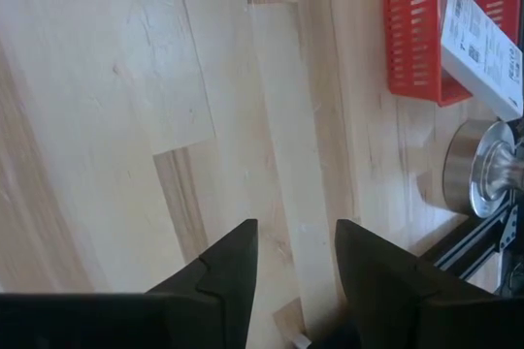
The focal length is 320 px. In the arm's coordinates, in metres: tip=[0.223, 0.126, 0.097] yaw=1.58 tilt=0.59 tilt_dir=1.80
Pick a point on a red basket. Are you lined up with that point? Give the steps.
Red basket: at (416, 80)
Where the gripper would land: (185, 169)
Gap right in the picture ≈ 0.198 m
Gap up in the picture ≈ 0.060 m
Picture right, in the arm's axes = (cos(yaw), sin(yaw)) = (cos(1.58), sin(1.58)) = (-0.009, 1.000)
Picture up, in the arm's axes = (-sin(yaw), cos(yaw)) = (-1.000, -0.009)
Move = gap right · picture right + gap up · picture up = 0.198 · (-0.009, 1.000) + 0.060 · (-1.000, -0.009) = (-0.062, 0.197) m
New position = tip + move = (0.223, 0.126) + (-0.062, 0.197) = (0.161, 0.323) m
Distance to move = √((-0.062)² + 0.197²) = 0.207 m
Lined up (within 0.02 m)? 0.207 ≥ 0.02, so no
